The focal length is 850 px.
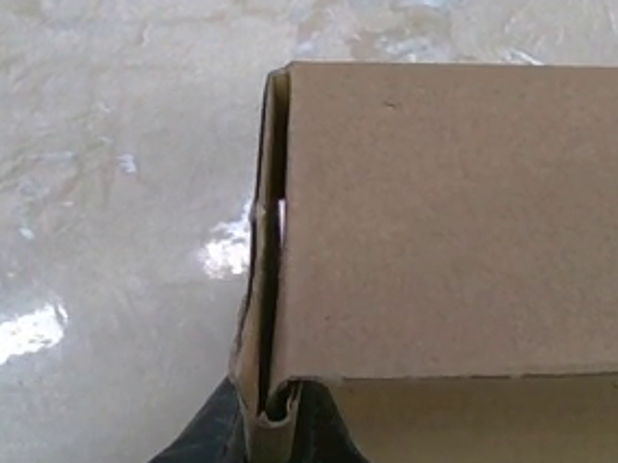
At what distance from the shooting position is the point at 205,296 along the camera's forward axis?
0.699 feet

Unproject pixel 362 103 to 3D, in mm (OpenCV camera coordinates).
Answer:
(7, -17, 111)

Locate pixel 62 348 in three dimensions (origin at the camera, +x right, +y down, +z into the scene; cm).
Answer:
(-6.1, 2.9, 20.9)

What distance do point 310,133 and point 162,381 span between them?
11.8 cm

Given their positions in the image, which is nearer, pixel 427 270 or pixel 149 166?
pixel 427 270

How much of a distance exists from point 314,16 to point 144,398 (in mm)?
108

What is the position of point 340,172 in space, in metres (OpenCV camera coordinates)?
(0.004, -0.007, 0.105)

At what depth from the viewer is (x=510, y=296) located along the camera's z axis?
9.6 centimetres

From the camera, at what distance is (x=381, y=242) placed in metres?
0.10

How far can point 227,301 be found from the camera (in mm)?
213

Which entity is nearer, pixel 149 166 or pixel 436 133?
pixel 436 133

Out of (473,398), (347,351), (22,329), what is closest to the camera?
(347,351)

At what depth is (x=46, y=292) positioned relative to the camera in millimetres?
210

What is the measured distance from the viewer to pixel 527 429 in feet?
0.57

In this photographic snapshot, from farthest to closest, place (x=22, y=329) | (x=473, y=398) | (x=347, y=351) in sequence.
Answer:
(x=22, y=329), (x=473, y=398), (x=347, y=351)

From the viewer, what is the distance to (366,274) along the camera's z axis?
98 millimetres

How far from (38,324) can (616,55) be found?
0.549ft

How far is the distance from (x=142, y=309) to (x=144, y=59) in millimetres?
64

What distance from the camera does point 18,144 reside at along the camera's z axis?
215mm

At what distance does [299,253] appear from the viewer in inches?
3.91

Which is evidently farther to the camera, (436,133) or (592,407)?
(592,407)
